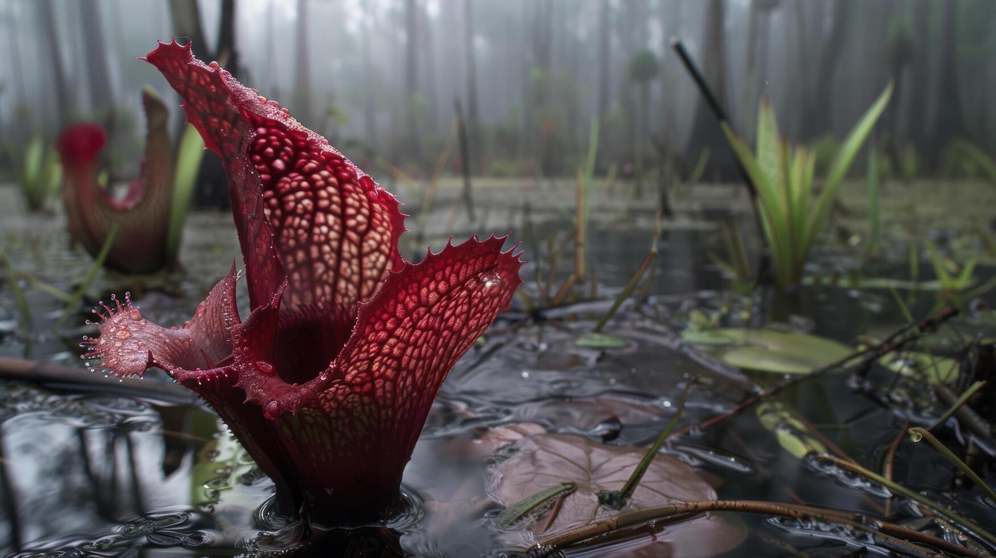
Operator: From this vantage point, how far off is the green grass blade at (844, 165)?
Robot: 70.1cm.
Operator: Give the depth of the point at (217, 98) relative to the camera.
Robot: 25.6cm.
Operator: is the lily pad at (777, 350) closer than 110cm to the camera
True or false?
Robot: True.
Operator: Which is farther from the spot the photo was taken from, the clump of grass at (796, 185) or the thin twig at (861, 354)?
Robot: The clump of grass.
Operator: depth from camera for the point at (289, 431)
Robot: 25.5cm.
